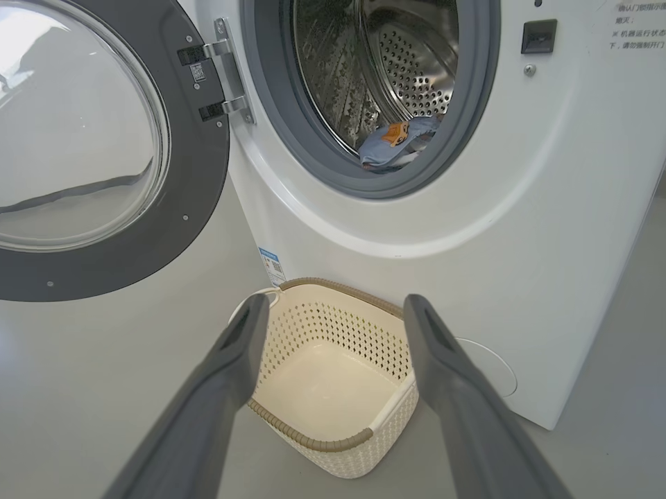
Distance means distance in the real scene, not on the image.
**Compute the norm of the vector from the point at (382, 215) to the point at (30, 19).**
450 millimeters.

**Measured from the camera, is the point at (578, 127) farther than the point at (655, 41)? True or false?**
True.

**I'm checking: the point at (19, 459) further than 230 millimeters from the camera? True or false?**
True.

**how far is the point at (356, 229) from the point at (578, 127) in real life**
293 millimeters.

